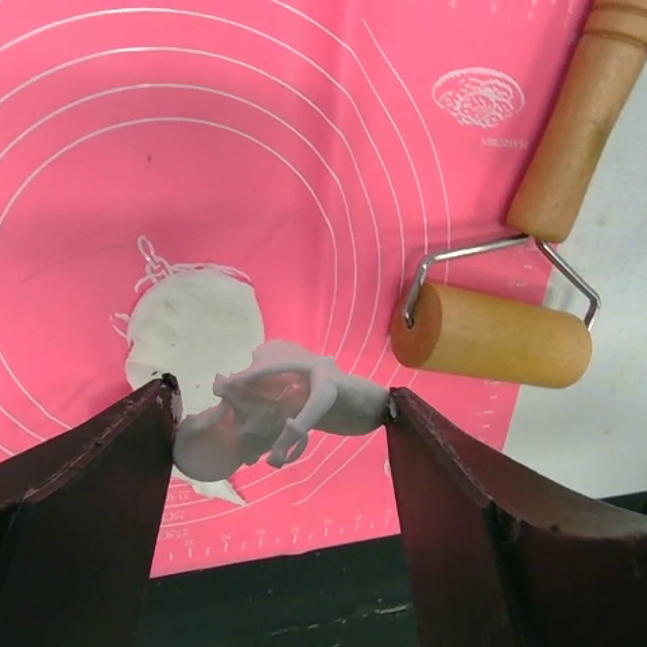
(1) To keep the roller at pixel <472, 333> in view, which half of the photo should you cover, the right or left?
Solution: Left
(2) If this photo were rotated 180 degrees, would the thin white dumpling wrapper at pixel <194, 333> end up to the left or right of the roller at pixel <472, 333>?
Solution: Right
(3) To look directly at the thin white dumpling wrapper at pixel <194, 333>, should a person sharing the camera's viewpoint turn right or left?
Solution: Left
